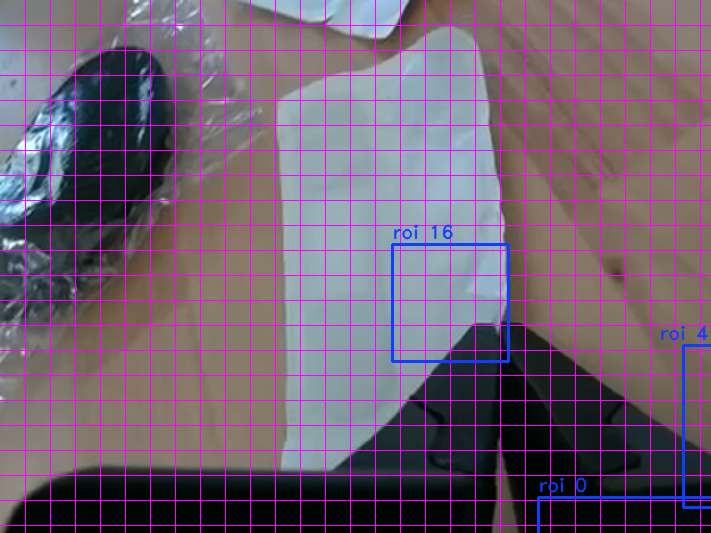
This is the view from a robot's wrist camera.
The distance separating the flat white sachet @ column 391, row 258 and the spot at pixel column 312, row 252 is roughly 19 mm.
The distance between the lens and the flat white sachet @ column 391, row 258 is 115 mm.
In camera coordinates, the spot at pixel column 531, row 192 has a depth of 100 mm.
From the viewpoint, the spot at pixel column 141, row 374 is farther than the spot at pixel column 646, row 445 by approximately 89 mm.
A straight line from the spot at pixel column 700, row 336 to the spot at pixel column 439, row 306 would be 43 mm long.
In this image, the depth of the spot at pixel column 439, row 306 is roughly 106 mm.
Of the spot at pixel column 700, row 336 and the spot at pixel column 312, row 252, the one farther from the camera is the spot at pixel column 312, row 252.
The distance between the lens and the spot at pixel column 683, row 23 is 90 mm.
